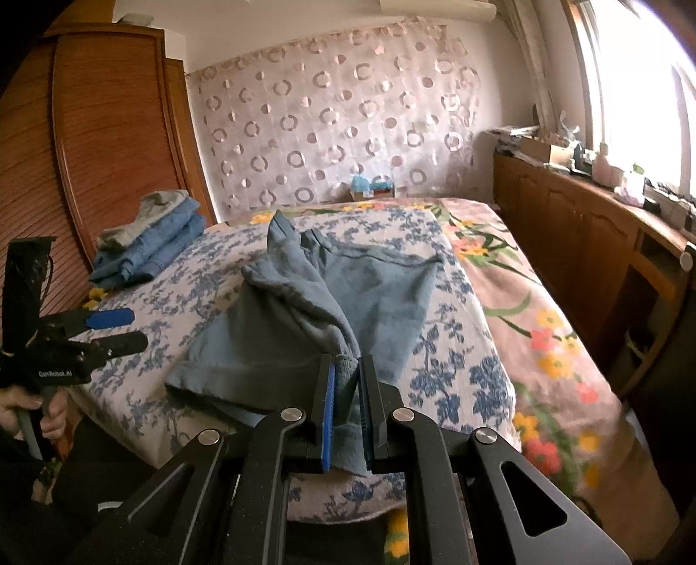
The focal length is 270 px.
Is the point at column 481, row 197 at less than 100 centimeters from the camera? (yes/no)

no

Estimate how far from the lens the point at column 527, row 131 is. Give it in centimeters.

130.9 centimeters

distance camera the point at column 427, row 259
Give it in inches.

14.4 inches

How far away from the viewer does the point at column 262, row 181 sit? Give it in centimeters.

203.5 centimeters

